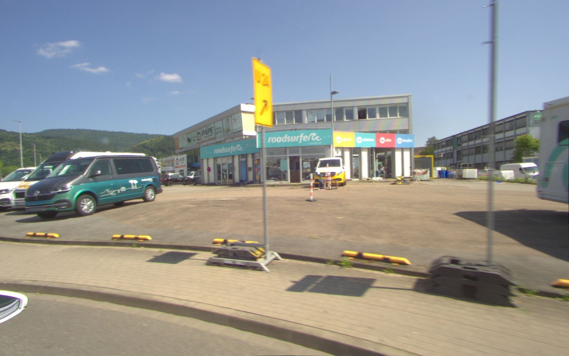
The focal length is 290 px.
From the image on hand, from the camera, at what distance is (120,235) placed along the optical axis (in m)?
6.70

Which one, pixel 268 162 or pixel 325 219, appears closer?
pixel 325 219

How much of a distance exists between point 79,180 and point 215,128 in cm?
4119

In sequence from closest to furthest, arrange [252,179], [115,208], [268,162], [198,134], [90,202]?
1. [90,202]
2. [115,208]
3. [268,162]
4. [252,179]
5. [198,134]

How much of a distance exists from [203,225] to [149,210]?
3334mm

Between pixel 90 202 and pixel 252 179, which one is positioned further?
pixel 252 179

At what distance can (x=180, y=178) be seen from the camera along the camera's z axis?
4041 centimetres

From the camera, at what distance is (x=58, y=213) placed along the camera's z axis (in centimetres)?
1022

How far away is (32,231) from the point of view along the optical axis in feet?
24.7

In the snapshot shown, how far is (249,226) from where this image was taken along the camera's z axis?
22.7 ft

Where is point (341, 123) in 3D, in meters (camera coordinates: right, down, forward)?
(8.01, -8.20, 41.34)

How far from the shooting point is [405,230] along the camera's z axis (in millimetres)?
6227

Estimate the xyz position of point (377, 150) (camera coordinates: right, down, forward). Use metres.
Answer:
(10.92, -3.77, 34.44)

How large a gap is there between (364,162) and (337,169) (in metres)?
10.3

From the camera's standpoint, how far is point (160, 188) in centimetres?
1316

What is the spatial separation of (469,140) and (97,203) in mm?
79576

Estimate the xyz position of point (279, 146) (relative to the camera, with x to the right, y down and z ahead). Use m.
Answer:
(-0.50, -3.08, 25.10)

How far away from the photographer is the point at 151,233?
665 centimetres

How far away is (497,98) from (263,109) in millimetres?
2902

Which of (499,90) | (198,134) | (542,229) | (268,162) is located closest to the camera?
(499,90)

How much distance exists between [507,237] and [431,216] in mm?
2160

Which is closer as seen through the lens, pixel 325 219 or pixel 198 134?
pixel 325 219

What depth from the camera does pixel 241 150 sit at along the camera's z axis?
2908 cm
